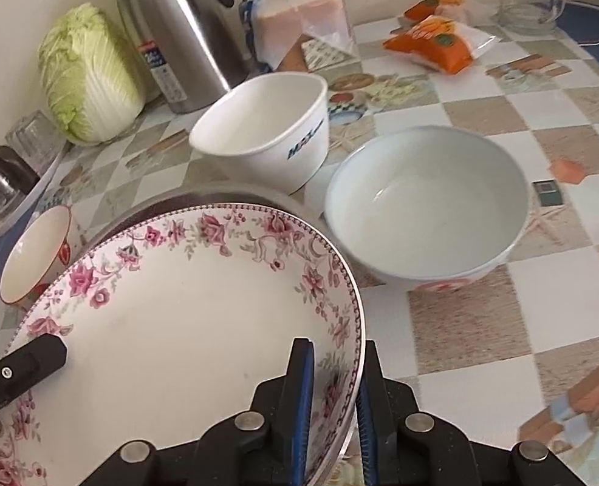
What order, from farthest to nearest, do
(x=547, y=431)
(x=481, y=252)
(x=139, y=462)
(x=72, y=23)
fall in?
(x=72, y=23) → (x=481, y=252) → (x=547, y=431) → (x=139, y=462)

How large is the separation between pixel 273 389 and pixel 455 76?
365 mm

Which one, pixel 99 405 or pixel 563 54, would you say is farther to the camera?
pixel 563 54

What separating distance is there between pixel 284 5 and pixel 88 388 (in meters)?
0.398

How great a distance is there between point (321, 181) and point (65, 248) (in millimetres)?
229

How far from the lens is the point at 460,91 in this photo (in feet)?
1.053

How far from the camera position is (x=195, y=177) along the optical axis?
36.6cm

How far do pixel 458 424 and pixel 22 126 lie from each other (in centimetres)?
76.9

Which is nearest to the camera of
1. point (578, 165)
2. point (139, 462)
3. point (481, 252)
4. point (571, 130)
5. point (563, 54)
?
point (139, 462)

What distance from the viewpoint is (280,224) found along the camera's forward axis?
16.9 cm

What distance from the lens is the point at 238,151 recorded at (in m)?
0.253

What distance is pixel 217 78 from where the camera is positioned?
0.451 metres

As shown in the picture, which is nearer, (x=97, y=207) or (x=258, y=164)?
(x=258, y=164)

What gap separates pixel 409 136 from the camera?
8.88 inches

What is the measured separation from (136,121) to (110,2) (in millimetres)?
216

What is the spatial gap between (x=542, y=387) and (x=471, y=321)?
0.057 meters

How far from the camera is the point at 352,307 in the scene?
0.126m

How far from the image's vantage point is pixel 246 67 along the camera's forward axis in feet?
1.610

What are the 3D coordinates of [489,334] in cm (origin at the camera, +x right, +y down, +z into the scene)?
(10.6, 5.2, 18.6)

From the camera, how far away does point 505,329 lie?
183 millimetres

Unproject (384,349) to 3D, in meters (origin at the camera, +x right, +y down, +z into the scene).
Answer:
(0.048, 0.061, 0.203)

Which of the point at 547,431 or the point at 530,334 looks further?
the point at 530,334

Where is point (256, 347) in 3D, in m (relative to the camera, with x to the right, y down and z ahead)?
(-0.019, 0.045, 0.156)
